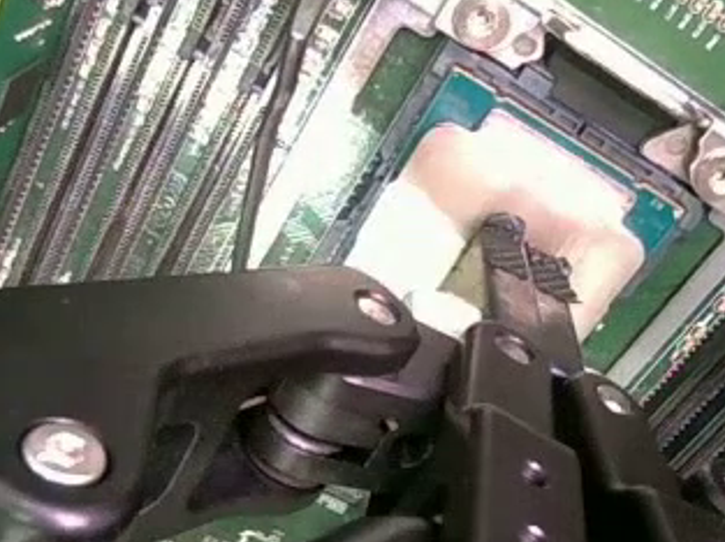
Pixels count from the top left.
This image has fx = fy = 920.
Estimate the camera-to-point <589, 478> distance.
about 10.6 cm
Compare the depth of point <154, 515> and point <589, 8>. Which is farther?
point <589, 8>
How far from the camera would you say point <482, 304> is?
about 13.7 cm
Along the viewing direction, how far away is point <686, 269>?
about 16.0 cm
